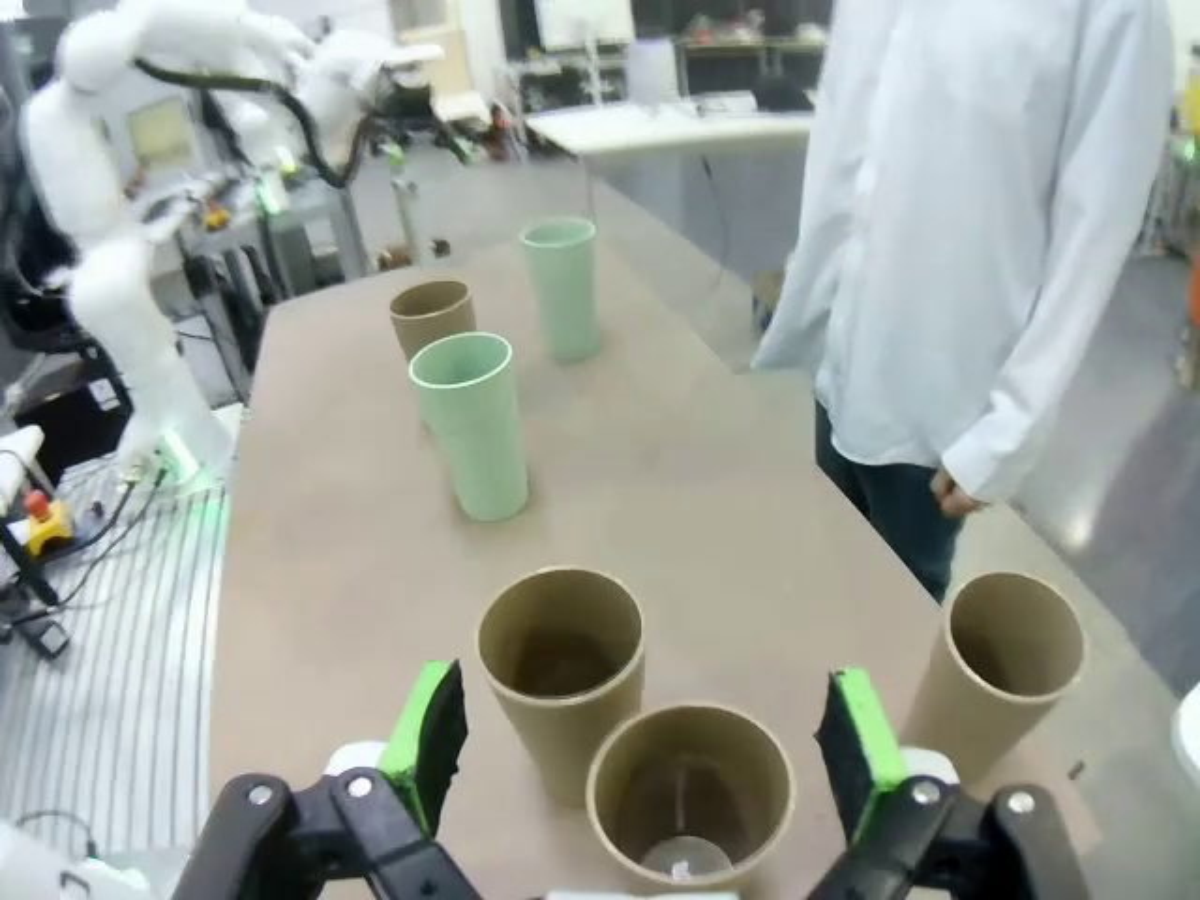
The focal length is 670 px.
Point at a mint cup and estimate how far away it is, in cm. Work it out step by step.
Pixel: (490, 449)
Opposite edges: (456, 333), (480, 519)
Size in the image = √((480 − 456)² + (519 − 333)²) = 188 px
Real size ≈ 17.4 cm
Depth = focal length × real size ÷ size in the image = 670 × 17.4 ÷ 188 = 62.0 cm
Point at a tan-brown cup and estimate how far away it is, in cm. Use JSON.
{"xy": [1009, 647], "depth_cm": 34.0}
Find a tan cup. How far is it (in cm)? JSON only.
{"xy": [559, 636], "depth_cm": 39.3}
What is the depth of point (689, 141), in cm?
178.2
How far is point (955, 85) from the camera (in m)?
0.50
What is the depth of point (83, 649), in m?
0.70
